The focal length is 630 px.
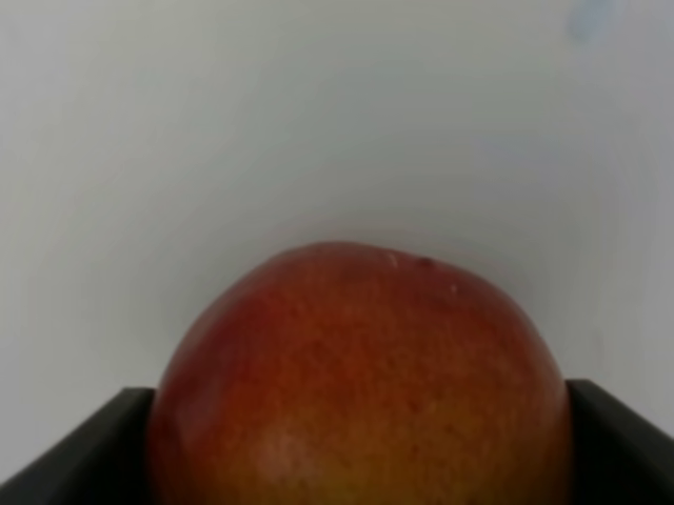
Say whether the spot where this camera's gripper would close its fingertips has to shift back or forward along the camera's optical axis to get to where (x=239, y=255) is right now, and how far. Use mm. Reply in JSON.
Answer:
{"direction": "forward", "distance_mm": 26}

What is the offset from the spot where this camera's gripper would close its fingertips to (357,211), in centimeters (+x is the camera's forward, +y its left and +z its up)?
(2.6, 0.0, 4.1)

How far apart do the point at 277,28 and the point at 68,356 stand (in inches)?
3.47

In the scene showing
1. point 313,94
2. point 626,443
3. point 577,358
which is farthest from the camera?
point 577,358

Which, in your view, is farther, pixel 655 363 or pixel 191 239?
pixel 655 363

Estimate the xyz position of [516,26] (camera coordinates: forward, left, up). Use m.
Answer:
(0.137, -0.039, 0.049)

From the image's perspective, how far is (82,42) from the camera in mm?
128

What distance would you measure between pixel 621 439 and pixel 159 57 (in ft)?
0.359

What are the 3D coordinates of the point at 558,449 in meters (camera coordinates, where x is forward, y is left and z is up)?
(0.099, -0.035, -0.030)

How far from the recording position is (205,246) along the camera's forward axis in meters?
0.144

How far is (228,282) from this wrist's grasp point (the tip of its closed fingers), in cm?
4.8

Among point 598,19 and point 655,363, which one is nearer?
point 598,19

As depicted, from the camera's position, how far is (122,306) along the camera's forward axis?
147mm

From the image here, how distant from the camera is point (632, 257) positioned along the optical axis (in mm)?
157

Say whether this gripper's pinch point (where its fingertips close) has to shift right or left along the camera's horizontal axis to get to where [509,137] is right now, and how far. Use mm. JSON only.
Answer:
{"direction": "right", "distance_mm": 35}

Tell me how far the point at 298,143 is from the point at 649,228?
3.44 inches

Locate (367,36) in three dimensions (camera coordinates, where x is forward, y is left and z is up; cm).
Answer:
(13.4, -0.7, 4.7)

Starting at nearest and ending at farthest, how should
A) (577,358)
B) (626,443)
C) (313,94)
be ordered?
(626,443) < (313,94) < (577,358)

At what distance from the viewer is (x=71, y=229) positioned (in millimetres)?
140

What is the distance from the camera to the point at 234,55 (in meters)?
0.132

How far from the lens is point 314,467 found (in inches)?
3.37

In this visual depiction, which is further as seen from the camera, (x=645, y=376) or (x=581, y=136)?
(x=645, y=376)

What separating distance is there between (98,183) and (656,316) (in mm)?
139

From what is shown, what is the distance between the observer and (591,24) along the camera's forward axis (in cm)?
13.8

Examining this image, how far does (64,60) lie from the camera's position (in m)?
0.129

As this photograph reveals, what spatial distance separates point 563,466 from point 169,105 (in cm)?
10.2
